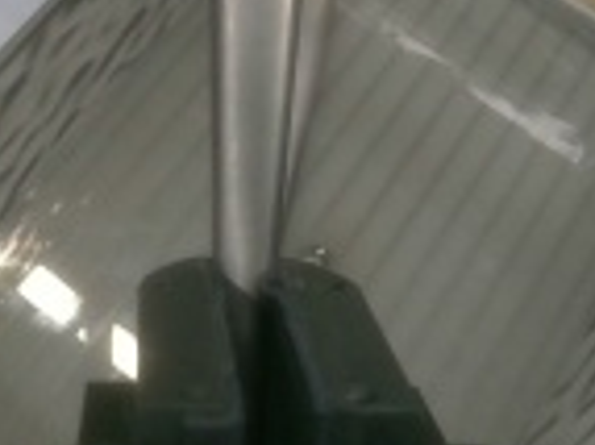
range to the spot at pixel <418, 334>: 260 mm
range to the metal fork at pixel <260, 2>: 85 mm
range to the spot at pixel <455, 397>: 256 mm
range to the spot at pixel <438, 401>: 254 mm
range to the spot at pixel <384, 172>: 274 mm
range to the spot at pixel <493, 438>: 255 mm
